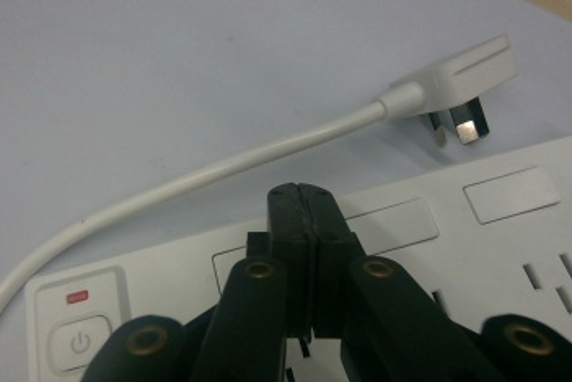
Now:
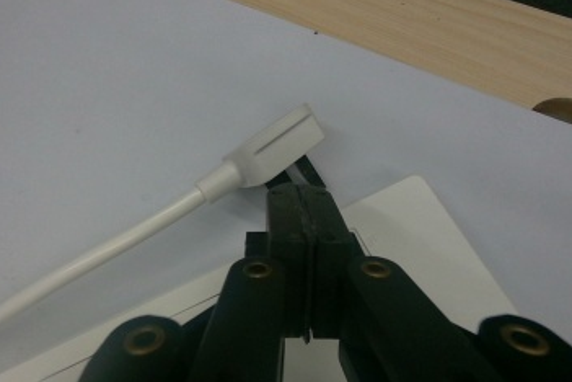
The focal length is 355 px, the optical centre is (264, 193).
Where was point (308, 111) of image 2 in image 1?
[507, 43]
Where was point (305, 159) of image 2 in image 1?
[478, 99]
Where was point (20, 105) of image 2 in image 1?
[177, 11]
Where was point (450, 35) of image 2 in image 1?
out of view
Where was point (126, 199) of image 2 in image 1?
[279, 114]
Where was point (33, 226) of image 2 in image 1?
[186, 123]
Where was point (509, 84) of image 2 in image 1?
out of view
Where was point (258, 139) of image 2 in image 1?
[458, 60]
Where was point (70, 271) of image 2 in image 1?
[248, 159]
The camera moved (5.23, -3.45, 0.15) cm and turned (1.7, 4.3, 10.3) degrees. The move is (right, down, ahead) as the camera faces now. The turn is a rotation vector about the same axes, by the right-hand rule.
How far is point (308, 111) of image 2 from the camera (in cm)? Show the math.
In image 1: (507, 43)
Lens distortion: small
Corrected for the turn = (507, 43) rotated by (-1.7, -4.3, -10.3) degrees = (440, 25)
Parallax in x = 440 - 308 = 132 px
Pixels from centre = 440 - 264 = 176 px
Depth = (focal length * move right - pixels from centre * move ahead) / parallax = (355 * 5.23 - 176 * 0.15) / 132 = (1856.65 - 26.4) / 132 = 1830.25 / 132 = 13.9 cm
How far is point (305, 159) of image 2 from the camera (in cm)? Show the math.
In image 1: (478, 99)
Lens distortion: small
Corrected for the turn = (478, 99) rotated by (-1.7, -4.3, -10.3) degrees = (424, 81)
Parallax in x = 424 - 305 = 119 px
Pixels from centre = 424 - 264 = 160 px
Depth = (focal length * move right - pixels from centre * move ahead) / parallax = (355 * 5.23 - 160 * 0.15) / 119 = (1856.65 - 24) / 119 = 1832.65 / 119 = 15.4 cm
